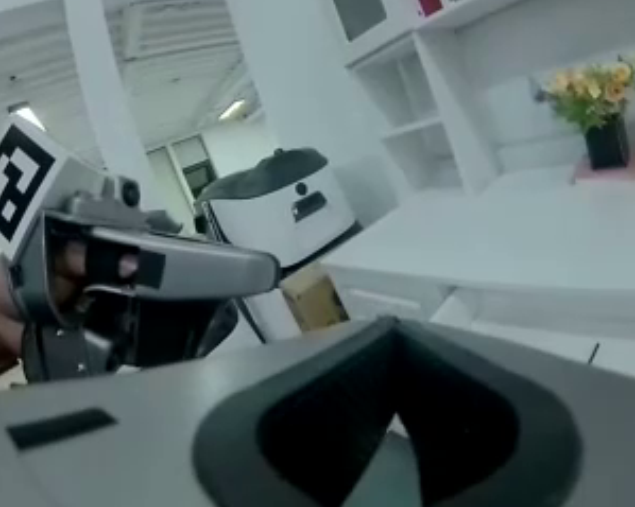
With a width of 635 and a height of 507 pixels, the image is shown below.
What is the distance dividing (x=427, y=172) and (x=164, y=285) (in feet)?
3.568

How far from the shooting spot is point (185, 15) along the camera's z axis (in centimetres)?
227.9

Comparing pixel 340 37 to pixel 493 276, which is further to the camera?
pixel 340 37

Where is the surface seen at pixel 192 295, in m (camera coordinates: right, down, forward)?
(-0.069, 0.025, 0.185)

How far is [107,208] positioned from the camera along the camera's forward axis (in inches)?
7.79

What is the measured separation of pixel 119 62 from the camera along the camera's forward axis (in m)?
2.583

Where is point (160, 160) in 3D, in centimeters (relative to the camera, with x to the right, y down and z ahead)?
(-226.4, -120.7, 442.1)

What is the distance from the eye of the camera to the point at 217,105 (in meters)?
4.184

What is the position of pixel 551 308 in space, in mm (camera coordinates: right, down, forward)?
(425, 128, 513)

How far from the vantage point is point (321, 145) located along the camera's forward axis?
163.7cm

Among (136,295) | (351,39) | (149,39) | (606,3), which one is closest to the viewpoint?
(136,295)

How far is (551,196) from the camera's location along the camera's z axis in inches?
24.40

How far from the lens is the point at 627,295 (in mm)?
308

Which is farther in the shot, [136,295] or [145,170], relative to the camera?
[145,170]

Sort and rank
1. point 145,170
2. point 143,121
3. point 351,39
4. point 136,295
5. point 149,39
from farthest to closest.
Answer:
point 143,121
point 149,39
point 145,170
point 351,39
point 136,295

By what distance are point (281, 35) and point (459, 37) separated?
1038 mm

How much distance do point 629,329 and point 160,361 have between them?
604mm

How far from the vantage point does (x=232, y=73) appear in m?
3.822

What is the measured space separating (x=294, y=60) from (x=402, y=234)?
3.842 ft

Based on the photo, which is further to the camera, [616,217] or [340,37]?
[340,37]

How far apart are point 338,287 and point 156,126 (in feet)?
13.966

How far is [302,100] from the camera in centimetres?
158.4

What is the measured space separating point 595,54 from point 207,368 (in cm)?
99.8
